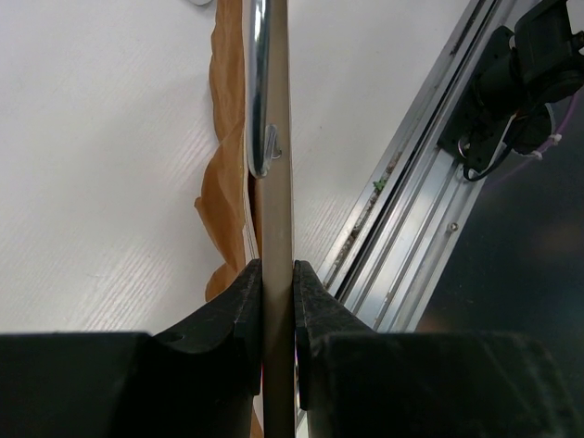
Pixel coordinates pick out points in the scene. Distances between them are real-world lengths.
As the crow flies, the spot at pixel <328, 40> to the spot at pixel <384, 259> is 26.2 centimetres.
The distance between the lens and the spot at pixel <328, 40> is 42.4 centimetres.
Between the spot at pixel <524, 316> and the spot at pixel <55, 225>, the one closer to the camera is the spot at pixel <55, 225>.
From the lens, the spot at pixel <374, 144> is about 42.1 centimetres away.
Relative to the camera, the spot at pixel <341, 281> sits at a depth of 39.4 centimetres.
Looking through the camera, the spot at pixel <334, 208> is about 40.0 centimetres away.
